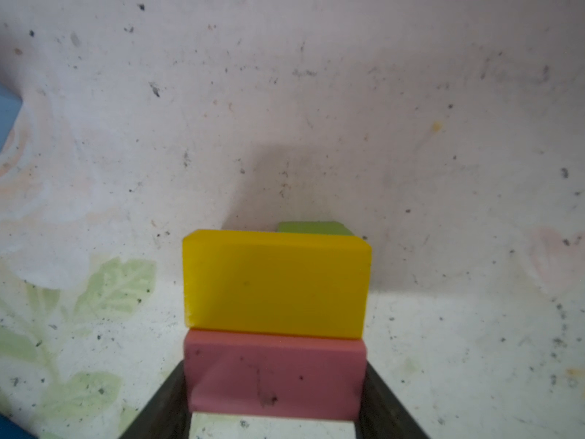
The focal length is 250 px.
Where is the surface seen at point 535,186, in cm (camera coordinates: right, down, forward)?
(11.0, -1.4, 12.3)

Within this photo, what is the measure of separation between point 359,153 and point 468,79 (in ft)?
0.17

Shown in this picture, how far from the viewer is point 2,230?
0.379 ft

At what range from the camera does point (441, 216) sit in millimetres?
123

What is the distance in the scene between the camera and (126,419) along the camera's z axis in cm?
13.5

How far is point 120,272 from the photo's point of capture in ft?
0.40

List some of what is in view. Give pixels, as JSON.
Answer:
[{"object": "green block", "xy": [312, 226]}]

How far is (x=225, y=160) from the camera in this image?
0.378ft

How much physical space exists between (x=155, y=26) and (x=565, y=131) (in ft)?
0.60

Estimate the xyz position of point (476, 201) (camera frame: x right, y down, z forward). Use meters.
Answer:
(0.085, -0.007, 0.123)

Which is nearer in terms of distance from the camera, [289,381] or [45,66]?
[289,381]

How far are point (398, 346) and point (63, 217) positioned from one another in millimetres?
185

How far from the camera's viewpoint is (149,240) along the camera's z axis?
0.392ft

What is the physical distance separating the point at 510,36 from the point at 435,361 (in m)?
0.14

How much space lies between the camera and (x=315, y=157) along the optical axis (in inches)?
4.60

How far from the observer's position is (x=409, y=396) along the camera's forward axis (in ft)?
0.45
